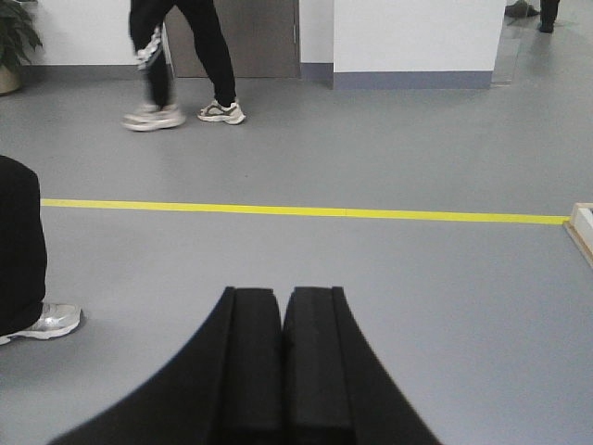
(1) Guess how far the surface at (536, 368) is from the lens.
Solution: 1.12 metres
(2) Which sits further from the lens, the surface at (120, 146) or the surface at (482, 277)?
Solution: the surface at (120, 146)
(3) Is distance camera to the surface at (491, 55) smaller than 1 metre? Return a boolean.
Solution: false
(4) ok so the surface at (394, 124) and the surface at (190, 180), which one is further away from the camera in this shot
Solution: the surface at (394, 124)
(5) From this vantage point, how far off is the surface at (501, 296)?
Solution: 1.33 metres
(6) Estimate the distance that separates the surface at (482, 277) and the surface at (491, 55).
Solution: 1.82 metres
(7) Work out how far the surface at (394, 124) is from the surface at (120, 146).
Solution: 1.43 metres
